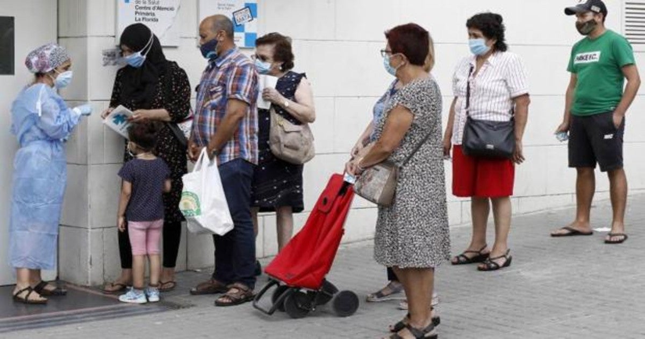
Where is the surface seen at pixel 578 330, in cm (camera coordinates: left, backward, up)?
(-153, -1237, -96)

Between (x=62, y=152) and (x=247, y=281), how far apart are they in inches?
62.8

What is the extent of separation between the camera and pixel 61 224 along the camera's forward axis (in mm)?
15408

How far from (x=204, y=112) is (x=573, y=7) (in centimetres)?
363

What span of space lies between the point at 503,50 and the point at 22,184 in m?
3.77

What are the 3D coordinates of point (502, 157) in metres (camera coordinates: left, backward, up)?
(-1.33, -15.28, 0.09)

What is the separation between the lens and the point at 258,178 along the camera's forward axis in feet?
49.0

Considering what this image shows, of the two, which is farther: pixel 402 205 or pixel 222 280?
pixel 222 280

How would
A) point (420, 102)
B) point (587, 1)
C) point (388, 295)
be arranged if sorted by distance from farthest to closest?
point (587, 1), point (388, 295), point (420, 102)

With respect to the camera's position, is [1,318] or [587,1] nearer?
[1,318]

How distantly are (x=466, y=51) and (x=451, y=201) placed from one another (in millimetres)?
1350

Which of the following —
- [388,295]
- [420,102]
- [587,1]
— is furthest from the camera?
[587,1]

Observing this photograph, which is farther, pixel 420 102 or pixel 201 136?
pixel 201 136

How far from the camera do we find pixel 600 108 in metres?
16.4

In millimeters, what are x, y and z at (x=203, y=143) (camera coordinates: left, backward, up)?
(819, -14258, 179)

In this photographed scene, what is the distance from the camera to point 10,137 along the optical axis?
48.9ft

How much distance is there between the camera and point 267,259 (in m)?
16.7

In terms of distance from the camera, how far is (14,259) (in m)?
14.2

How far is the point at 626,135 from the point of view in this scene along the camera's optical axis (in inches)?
792

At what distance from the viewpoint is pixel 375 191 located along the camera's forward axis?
38.6 feet

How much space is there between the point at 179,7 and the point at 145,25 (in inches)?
25.7

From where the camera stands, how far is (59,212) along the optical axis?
1443cm

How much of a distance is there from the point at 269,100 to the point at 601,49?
3.09m
